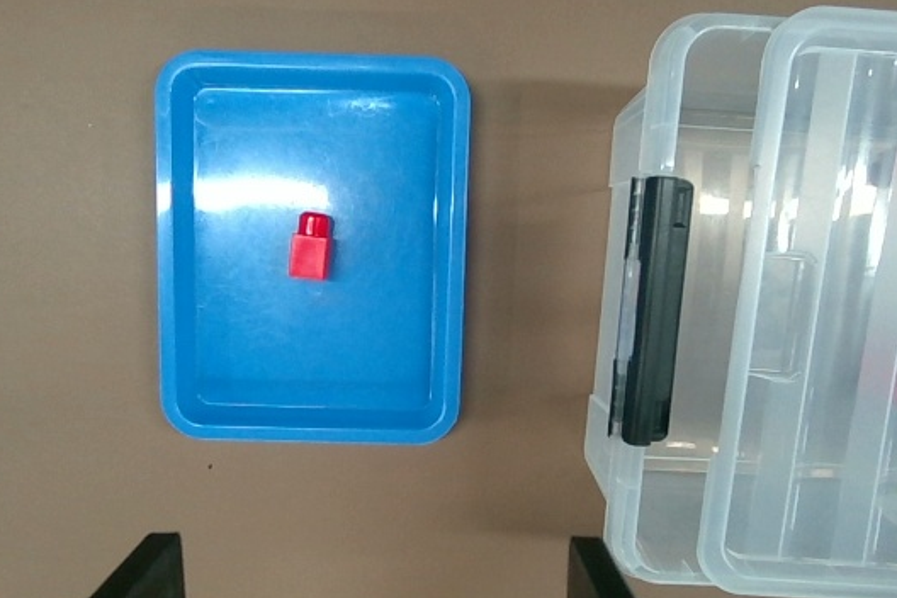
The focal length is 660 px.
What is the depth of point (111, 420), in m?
0.61
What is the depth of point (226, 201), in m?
0.58
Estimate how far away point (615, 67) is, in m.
0.58
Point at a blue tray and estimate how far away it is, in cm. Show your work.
Location: (269, 136)
Edges: (304, 438), (313, 55)
Span in pixels = sqrt((313 - 304)^2 + (438 - 55)^2) = 383 px
Physical span: about 32.9 cm
Distance from the camera = focal length * physical span / span in pixels = 660 * 32.9 / 383 = 56.7 cm
